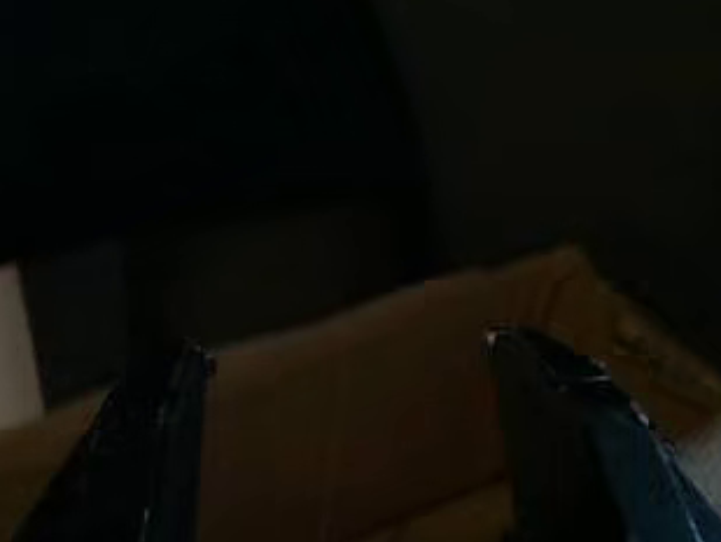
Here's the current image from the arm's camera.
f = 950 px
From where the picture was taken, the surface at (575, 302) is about 0.455 m away.
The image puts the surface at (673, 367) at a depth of 0.435 m.
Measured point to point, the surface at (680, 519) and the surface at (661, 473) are 0.005 m apart.
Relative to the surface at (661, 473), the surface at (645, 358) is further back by 0.366 m.
